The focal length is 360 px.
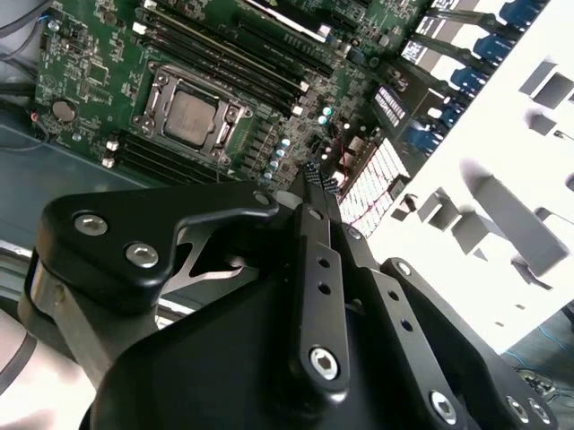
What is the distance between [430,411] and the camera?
6.1cm

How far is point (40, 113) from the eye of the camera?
0.344 m

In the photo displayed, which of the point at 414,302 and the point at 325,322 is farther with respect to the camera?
the point at 414,302

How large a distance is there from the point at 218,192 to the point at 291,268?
0.104 feet

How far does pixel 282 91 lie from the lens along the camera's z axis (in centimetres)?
32.6

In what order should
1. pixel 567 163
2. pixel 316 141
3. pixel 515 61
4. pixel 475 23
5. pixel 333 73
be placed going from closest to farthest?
pixel 515 61
pixel 475 23
pixel 333 73
pixel 316 141
pixel 567 163

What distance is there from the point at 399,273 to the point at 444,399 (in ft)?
0.161

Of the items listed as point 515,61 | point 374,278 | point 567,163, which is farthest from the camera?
point 567,163

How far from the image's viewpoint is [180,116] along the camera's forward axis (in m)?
0.336

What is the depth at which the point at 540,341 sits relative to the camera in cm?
171.9

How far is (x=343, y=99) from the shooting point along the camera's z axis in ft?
1.085

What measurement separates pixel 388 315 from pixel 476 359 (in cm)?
2.6

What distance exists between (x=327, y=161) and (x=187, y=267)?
0.280 meters

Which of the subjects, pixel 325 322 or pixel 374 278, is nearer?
pixel 325 322

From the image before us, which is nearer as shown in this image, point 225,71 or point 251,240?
point 251,240

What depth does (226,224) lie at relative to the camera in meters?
0.101

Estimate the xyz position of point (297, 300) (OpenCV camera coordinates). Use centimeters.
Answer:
(0.2, 1.8, 7.5)

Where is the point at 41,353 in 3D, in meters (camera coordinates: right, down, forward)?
(-0.259, 0.149, 0.373)

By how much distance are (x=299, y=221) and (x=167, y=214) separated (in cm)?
4.2

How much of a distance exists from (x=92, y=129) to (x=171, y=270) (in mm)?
342

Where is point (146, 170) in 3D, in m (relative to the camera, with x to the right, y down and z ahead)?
(-0.146, -0.045, 0.374)

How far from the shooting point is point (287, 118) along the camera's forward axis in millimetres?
340

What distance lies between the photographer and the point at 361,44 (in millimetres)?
305
